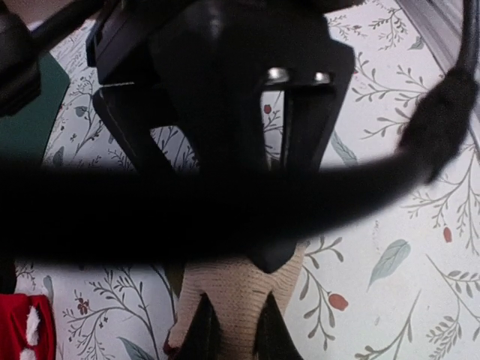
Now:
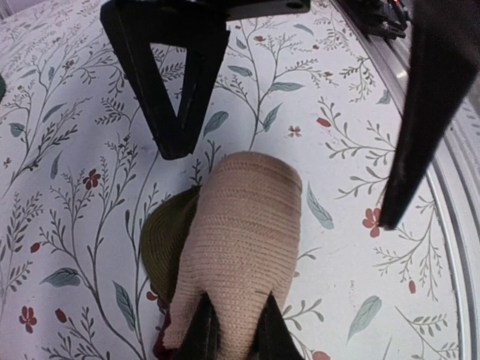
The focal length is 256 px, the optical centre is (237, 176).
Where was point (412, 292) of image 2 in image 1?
[448, 240]
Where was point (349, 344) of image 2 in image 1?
[371, 291]
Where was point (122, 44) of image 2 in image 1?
moved
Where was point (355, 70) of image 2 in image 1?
[385, 20]
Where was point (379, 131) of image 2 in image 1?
[411, 75]
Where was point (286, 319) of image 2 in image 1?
[303, 255]
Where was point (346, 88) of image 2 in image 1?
[375, 38]
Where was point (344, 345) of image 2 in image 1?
[365, 291]
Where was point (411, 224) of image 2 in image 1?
[447, 166]
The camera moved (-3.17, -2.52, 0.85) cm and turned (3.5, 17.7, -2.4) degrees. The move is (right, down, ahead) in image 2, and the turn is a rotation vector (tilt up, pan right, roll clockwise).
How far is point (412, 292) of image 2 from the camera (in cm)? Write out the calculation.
Same point in image 1: (448, 240)
Lens distortion: too large to triangulate
Estimated depth ≈ 11.9 cm
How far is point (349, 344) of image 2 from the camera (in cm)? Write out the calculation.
Same point in image 1: (371, 291)
Lens distortion: too large to triangulate
Estimated depth ≈ 10.8 cm
